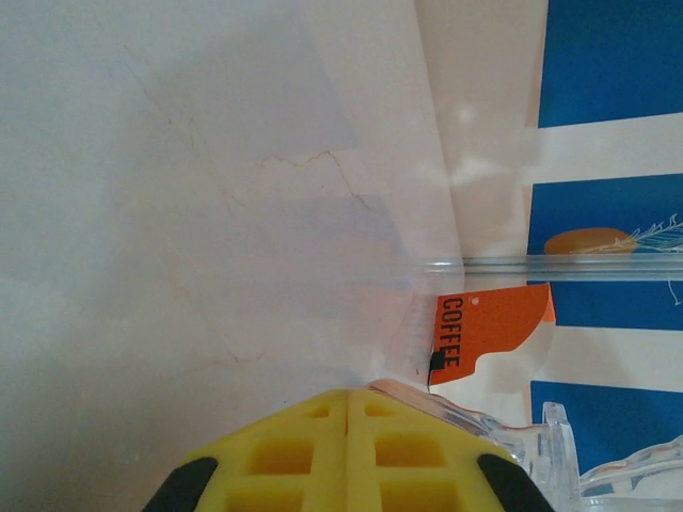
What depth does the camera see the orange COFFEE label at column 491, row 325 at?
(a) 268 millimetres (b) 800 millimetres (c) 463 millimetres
c
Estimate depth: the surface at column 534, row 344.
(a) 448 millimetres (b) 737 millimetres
a
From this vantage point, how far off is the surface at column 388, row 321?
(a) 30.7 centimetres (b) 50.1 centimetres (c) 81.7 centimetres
a
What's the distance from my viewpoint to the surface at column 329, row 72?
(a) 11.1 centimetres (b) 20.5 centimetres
b
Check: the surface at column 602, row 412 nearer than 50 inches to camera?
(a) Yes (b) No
a
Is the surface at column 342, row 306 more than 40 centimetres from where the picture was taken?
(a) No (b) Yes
a
